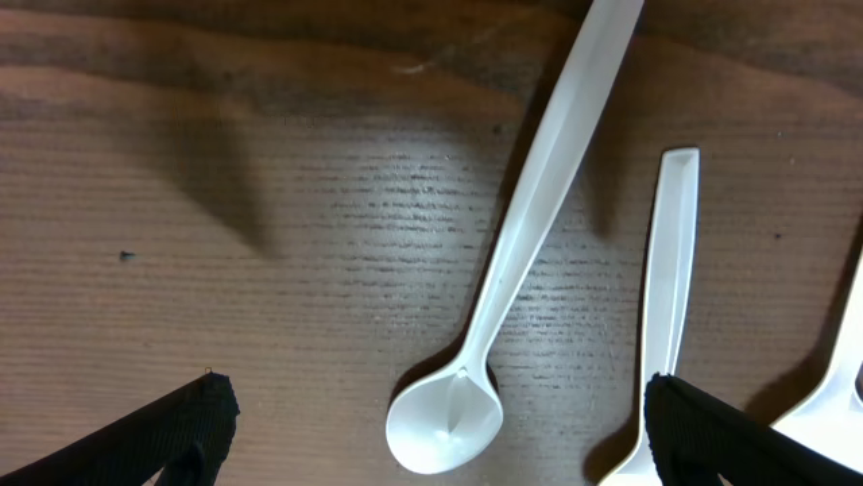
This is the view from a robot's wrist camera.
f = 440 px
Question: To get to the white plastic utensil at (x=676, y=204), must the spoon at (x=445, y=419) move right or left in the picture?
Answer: Right.

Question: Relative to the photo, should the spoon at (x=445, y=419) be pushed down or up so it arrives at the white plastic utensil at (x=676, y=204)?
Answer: Up.

